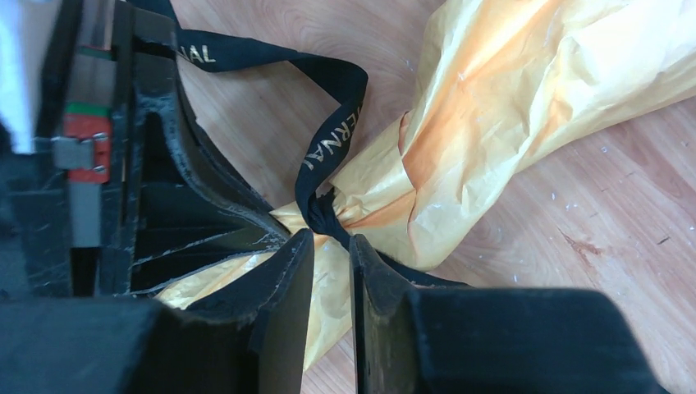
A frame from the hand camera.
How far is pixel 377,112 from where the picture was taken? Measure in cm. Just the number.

21.3

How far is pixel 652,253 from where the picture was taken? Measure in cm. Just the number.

20.8

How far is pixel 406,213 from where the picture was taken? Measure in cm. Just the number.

15.4

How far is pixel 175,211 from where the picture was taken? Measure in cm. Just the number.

13.5

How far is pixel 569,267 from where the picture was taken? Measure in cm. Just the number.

21.0

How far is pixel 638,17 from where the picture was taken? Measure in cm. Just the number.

12.1

